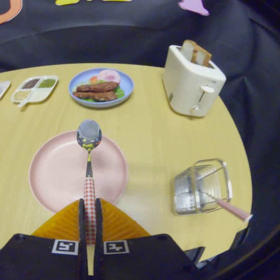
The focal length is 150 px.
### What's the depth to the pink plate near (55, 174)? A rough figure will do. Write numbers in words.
Twenty-seven centimetres

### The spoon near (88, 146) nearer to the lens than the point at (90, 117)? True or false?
True

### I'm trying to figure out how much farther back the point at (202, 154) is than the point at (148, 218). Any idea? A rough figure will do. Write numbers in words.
Twelve centimetres

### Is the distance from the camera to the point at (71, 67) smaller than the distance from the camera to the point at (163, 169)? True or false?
False

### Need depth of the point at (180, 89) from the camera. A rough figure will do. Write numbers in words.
Thirty-seven centimetres

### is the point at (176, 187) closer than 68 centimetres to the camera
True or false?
True

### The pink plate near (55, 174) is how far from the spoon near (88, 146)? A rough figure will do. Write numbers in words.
Fourteen centimetres

